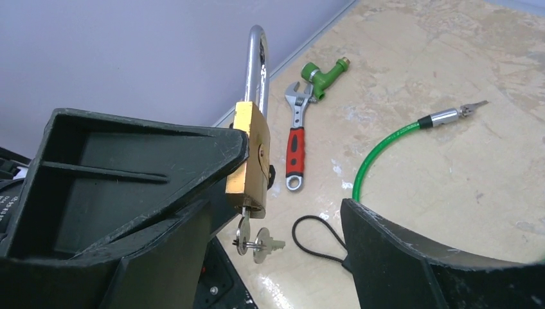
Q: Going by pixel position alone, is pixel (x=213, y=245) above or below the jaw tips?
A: below
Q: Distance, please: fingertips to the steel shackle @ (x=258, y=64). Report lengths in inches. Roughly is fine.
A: 3 in
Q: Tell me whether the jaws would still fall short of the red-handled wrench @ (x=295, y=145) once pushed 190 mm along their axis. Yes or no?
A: yes
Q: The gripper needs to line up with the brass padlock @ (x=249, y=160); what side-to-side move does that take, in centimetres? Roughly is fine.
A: left 1 cm
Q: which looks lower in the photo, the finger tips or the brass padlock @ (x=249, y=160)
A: the finger tips
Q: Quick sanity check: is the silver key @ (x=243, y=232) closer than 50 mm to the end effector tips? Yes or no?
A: yes
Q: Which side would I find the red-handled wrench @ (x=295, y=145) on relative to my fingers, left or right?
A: right
